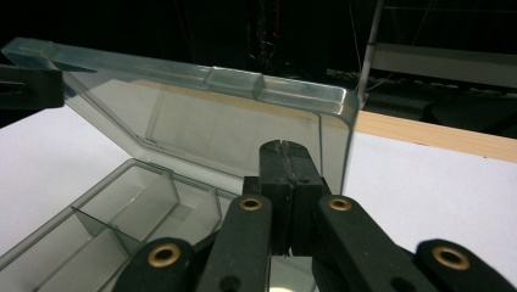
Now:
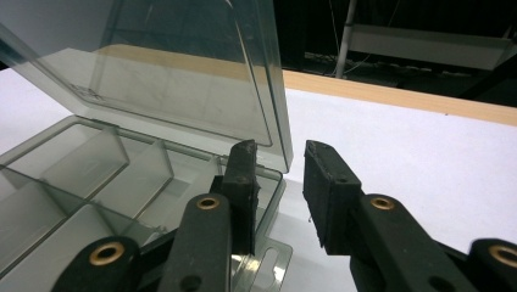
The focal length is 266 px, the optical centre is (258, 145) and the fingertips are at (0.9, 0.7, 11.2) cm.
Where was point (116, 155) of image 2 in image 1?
[171, 199]
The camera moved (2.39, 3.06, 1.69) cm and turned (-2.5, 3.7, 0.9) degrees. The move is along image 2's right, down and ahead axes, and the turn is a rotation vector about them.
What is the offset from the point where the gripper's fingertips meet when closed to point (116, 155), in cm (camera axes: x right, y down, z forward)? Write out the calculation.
Same point in image 1: (171, 199)
Lens distortion: small
With the camera's turn undone = (171, 199) rotated by (2.5, -3.7, -0.9) degrees = (153, 190)
Shift in x = 153 - 116 = 37 px
Pixels from centre = 153 - 258 = -105 px
Depth = (focal length · move right - pixels from centre · move ahead) / shift = (266 · 2.39 - (-105) · 1.69) / 37 = (635.74 - (-177.45)) / 37 = 813.19 / 37 = 22.0 cm
Right of the camera = (x - centre x) · depth / focal length = (116 - 258) · 22.0 / 266 = -11.7 cm
Down from the camera = (y - centre y) · depth / focal length = (155 - 145) · 22.0 / 266 = 0.8 cm
Offset = (right, down, depth) - fingertips = (-11.7, 0.8, 22.0) - (0.9, 0.7, 11.2) = (-12.6, 0.1, 10.8) cm
Between the fingers? no
